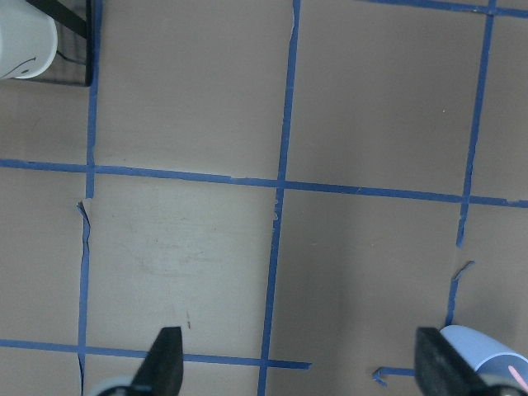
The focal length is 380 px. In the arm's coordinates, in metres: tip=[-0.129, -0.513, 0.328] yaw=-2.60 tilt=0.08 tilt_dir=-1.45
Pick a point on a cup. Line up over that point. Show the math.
Cup: at (28, 32)
Where the gripper would land: (269, 233)
Gap right in the image ≈ -0.228 m
Gap up in the image ≈ 0.209 m
Image right, in the arm's axes = (cos(yaw), sin(yaw)) = (cos(-2.60), sin(-2.60)) = (-0.857, -0.516)
Image up, in the arm's axes = (-sin(yaw), cos(yaw)) = (0.516, -0.857)
Move = gap right * image right + gap up * image up = -0.228 * (-0.857, -0.516) + 0.209 * (0.516, -0.857) = (0.303, -0.061) m
New position = tip + move = (-0.129, -0.513) + (0.303, -0.061) = (0.174, -0.574) m
Distance to move = sqrt(0.303^2 + (-0.061)^2) = 0.309 m
Lined up before the move (within 0.02 m)? 0.309 >= 0.02, so no
